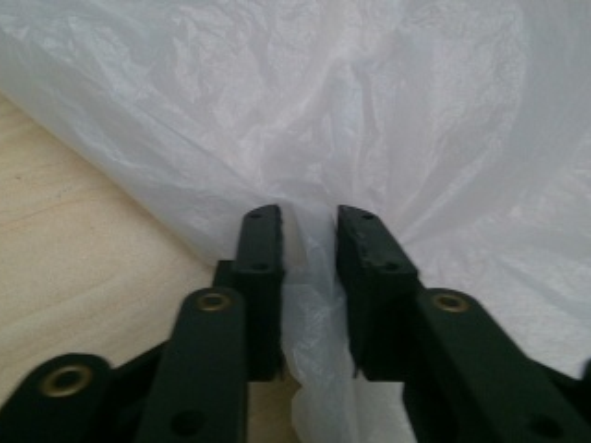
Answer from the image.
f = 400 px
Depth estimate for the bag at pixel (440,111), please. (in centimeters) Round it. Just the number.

13

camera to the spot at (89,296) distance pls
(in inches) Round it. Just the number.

4

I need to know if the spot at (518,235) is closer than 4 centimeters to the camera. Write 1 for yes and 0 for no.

0

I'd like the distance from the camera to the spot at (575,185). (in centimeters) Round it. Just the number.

12

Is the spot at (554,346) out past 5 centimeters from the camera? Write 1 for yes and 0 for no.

1

